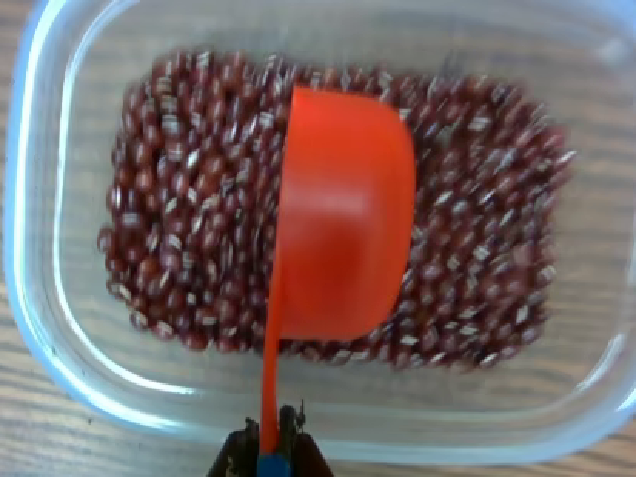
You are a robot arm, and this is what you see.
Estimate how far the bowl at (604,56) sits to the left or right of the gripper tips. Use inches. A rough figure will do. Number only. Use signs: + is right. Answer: 5
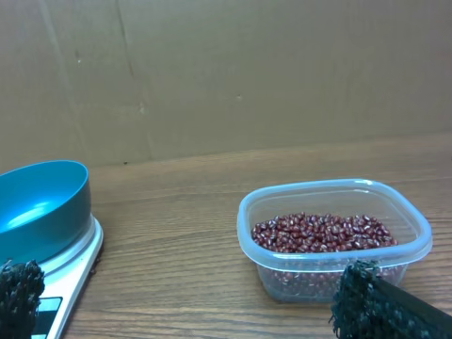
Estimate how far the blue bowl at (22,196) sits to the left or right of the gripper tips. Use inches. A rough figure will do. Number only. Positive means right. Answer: -9
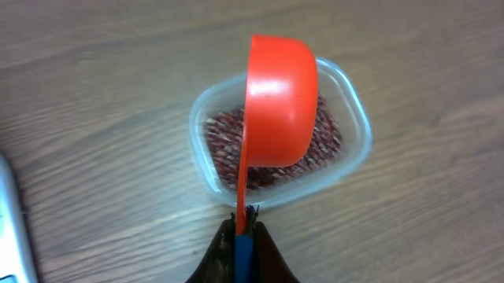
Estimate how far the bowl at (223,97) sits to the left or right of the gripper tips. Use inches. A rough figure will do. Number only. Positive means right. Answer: -1
